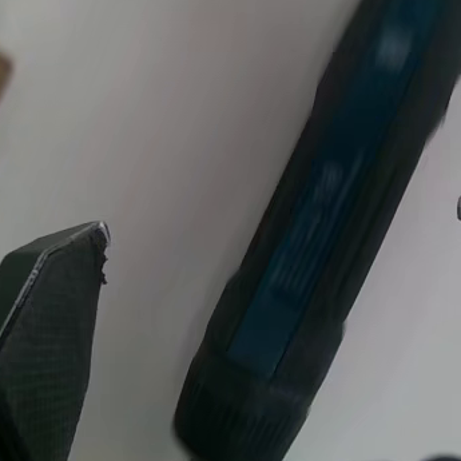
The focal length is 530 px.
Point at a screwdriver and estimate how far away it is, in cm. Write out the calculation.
Location: (271, 338)
Edge pixels: (276, 189), (382, 237)
Apparent span = √((382 − 276)² + (237 − 189)²) = 116 px
True span ≈ 3.3 cm
Depth = focal length × true span ÷ apparent span = 530 × 3.3 ÷ 116 = 15.1 cm
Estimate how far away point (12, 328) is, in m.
0.065
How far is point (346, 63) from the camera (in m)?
0.146
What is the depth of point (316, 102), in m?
0.152
